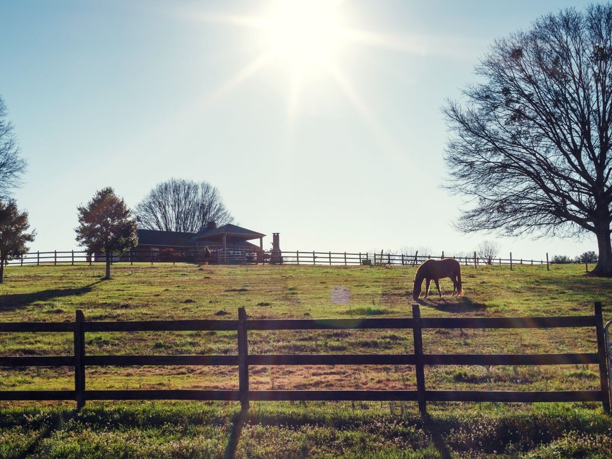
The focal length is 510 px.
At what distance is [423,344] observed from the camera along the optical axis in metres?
13.3

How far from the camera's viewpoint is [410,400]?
744cm

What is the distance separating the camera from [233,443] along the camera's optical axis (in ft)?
20.0

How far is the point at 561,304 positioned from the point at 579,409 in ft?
43.4

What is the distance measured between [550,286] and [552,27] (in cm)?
1497

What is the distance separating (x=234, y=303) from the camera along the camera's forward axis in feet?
69.7

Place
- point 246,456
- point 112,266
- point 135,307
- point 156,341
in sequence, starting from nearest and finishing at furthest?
point 246,456
point 156,341
point 135,307
point 112,266

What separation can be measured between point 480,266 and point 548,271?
880 cm

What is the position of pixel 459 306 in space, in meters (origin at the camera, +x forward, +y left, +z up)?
(19.11, -5.78, -2.90)

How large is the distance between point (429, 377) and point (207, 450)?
18.7 ft

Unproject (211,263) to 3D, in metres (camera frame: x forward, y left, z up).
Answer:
(54.78, 9.99, -3.56)

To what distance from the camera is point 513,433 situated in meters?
6.15

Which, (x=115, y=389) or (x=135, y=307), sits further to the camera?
(x=135, y=307)

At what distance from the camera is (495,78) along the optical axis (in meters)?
29.9

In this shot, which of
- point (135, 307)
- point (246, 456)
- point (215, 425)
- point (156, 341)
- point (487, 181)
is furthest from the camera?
point (487, 181)

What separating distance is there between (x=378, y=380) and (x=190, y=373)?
4469 millimetres

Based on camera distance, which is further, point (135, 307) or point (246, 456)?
point (135, 307)

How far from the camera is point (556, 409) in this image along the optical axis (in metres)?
6.90

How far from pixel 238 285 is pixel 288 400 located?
2139 centimetres

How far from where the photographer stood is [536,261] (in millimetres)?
57459

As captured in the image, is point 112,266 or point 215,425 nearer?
point 215,425

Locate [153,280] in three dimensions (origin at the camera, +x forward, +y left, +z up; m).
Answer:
(32.10, 9.40, -3.14)

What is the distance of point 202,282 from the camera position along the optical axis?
30.4 m
